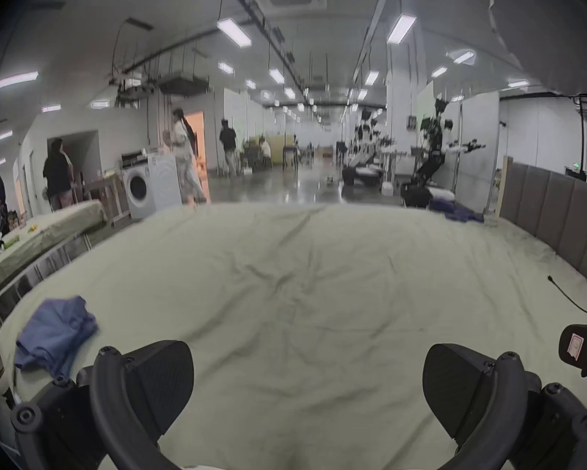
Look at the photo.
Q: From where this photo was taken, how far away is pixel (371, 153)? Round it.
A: The depth is 3.95 metres.
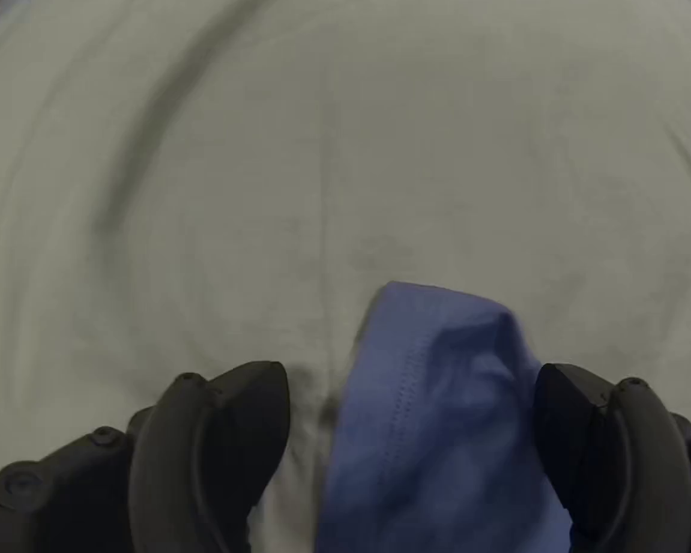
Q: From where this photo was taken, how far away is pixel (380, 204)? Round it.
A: The depth is 0.13 metres.
